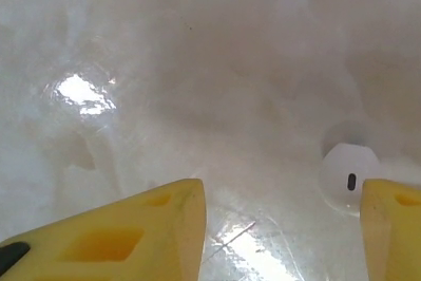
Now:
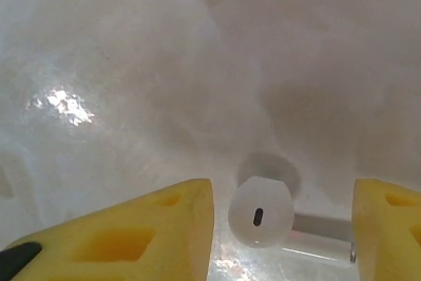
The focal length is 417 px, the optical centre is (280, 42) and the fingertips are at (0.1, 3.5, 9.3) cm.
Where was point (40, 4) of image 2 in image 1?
out of view
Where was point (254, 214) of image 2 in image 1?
[348, 179]
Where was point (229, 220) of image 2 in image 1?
[320, 186]
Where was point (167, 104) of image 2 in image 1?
[251, 73]
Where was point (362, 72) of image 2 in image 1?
out of view
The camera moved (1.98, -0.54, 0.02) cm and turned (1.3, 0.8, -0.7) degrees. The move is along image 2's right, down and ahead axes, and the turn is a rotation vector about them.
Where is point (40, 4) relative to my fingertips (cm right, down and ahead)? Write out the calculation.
In image 1: out of view, so can't triangulate
Depth by eye ≈ 10.7 cm
Right of the camera = (x - centre x) * depth / focal length = (40 - 280) * 10.7 / 417 = -6.2 cm
Down from the camera = (y - centre y) * depth / focal length = (4 - 42) * 10.7 / 417 = -1.0 cm
From the fingertips = (right, down, depth) - fingertips = (-6.2, -1.0, 10.7) - (0.1, 3.5, 9.3) = (-6.3, -4.5, 1.4) cm
Between the fingers? no
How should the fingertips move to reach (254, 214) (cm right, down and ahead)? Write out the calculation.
In image 1: (348, 179)
Lens distortion: small
Corrected for the turn = (348, 179) rotated by (-1.3, -0.8, 0.7) degrees = (341, 190)
Parallax in x = 341 - 254 = 87 px
Pixels from centre = 341 - 280 = 61 px
Depth = (focal length * move right - pixels from centre * move ahead) / parallax = (417 * 1.98 - 61 * 0.02) / 87 = (825.66 - 1.22) / 87 = 824.44 / 87 = 9.5 cm
Right of the camera = (x - centre x) * depth / focal length = (254 - 280) * 9.5 / 417 = -0.6 cm
Down from the camera = (y - centre y) * depth / focal length = (214 - 42) * 9.5 / 417 = 3.9 cm
From the fingertips = (right, down, depth) - fingertips = (-0.6, 3.9, 9.5) - (0.1, 3.5, 9.3) = (-0.7, 0.4, 0.2) cm
Between the fingers? yes
